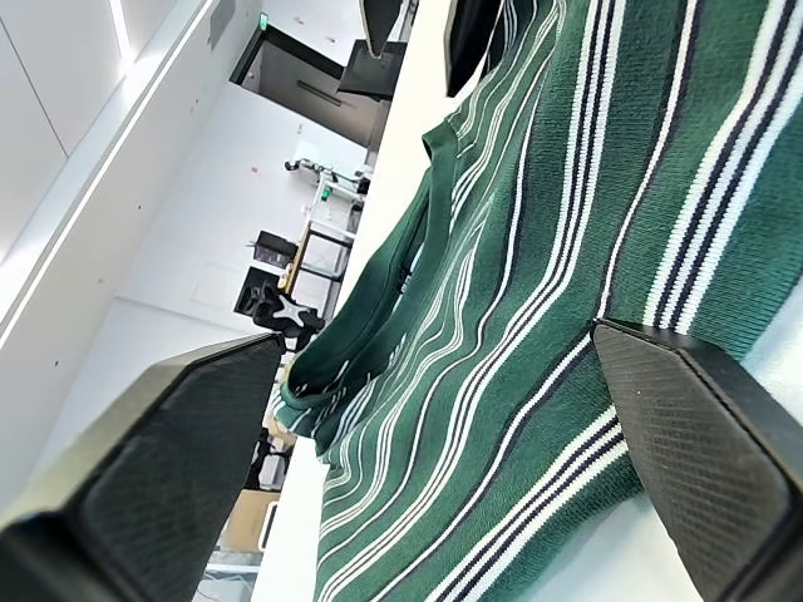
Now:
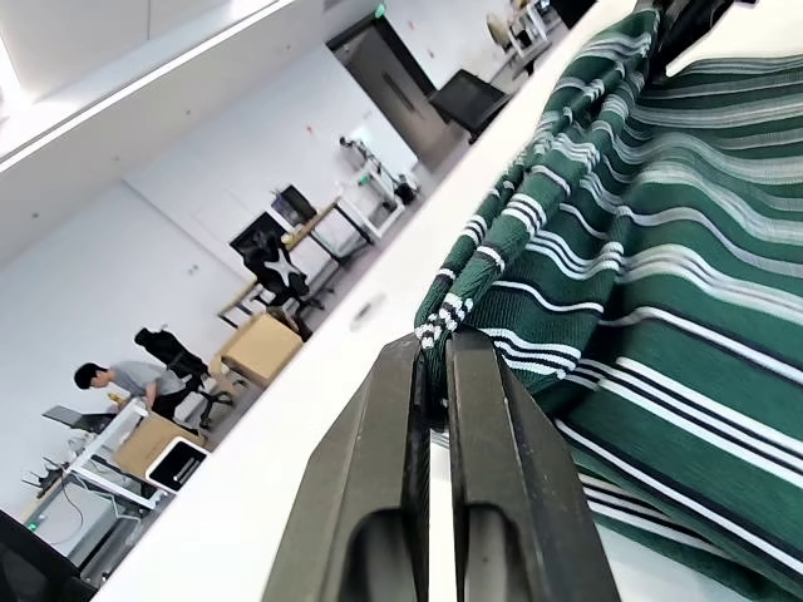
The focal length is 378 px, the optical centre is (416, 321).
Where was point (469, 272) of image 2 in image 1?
moved
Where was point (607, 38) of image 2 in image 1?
moved
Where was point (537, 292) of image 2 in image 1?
moved
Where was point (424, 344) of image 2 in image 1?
moved
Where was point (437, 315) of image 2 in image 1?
moved
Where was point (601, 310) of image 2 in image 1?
moved
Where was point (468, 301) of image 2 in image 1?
moved
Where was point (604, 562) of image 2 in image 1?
on the gripper
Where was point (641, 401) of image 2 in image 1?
moved
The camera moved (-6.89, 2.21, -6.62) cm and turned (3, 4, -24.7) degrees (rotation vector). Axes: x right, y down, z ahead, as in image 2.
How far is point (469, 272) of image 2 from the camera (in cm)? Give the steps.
Same point in image 1: it moved, so can't triangulate
Depth ≈ 8.3 cm
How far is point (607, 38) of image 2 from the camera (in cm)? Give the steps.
Same point in image 1: it moved, so can't triangulate
Depth ≈ 13.7 cm
